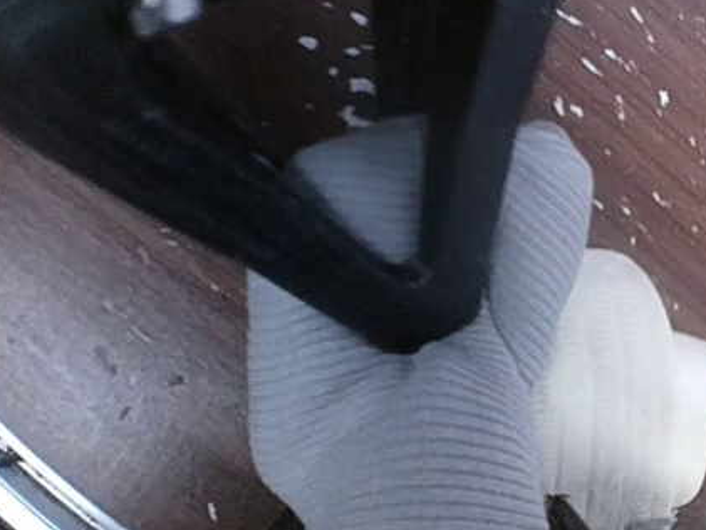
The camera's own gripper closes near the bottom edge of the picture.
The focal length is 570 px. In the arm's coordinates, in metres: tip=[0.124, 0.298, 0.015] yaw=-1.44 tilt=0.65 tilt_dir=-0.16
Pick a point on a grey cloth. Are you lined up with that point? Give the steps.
Grey cloth: pixel (403, 463)
Going straight down, the gripper lands at: (426, 523)
Gap right in the picture ≈ -0.008 m
Gap up in the picture ≈ 0.017 m
Picture right, in the arm's axes = (cos(yaw), sin(yaw)) = (cos(-1.44), sin(-1.44)) = (0.130, -0.991)
Picture up, in the arm's axes = (-sin(yaw), cos(yaw)) = (0.991, 0.130)
Move = gap right × picture right + gap up × picture up = -0.008 × (0.130, -0.991) + 0.017 × (0.991, 0.130) = (0.016, 0.010) m
Goal = tip + move = (0.124, 0.298) + (0.016, 0.010) = (0.140, 0.308) m
Length of the move = √(0.016² + 0.010²) = 0.019 m
Lined up (within 0.02 m)? 0.019 < 0.02, so yes
